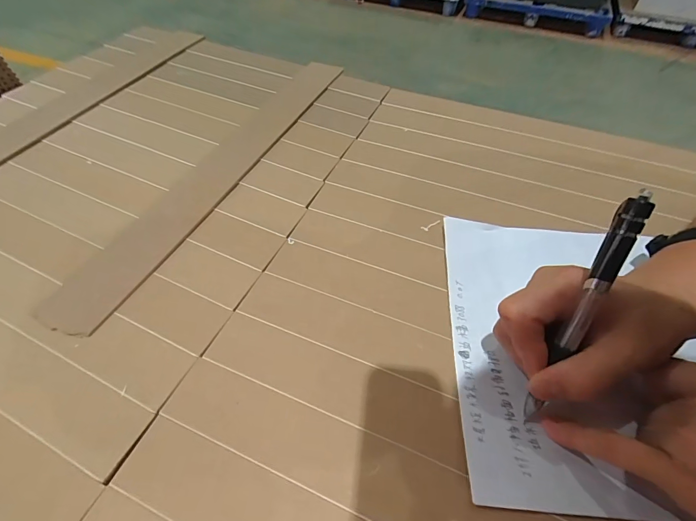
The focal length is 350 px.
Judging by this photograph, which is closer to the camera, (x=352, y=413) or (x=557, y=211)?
(x=352, y=413)

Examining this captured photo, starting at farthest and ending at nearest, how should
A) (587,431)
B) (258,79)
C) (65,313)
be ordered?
(258,79) → (65,313) → (587,431)

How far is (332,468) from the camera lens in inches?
7.93

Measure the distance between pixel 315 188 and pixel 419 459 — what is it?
24.5 centimetres

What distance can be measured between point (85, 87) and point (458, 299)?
518 mm

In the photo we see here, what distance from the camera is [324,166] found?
0.365 metres

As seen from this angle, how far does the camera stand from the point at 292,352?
0.245 meters

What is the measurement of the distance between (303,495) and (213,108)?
0.413m

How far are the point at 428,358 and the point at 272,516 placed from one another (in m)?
0.131

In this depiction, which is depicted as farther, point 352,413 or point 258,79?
point 258,79

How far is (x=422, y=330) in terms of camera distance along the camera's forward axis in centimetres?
25.7

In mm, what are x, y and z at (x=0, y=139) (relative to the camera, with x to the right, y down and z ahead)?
(-381, -133, 386)

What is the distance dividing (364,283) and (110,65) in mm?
491

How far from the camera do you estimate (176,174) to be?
355 mm

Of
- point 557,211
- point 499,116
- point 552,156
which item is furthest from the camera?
point 499,116

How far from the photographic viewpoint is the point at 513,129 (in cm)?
40.5

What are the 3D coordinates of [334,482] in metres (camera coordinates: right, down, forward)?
(-0.008, 0.124, 0.197)

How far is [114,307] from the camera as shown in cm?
26.2

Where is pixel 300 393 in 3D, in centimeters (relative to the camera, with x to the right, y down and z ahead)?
(-3.1, 8.6, 22.8)

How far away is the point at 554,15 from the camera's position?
2208 mm

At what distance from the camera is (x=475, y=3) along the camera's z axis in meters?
2.266

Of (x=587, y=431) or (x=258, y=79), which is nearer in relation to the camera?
(x=587, y=431)

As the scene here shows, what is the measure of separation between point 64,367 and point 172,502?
4.67 inches
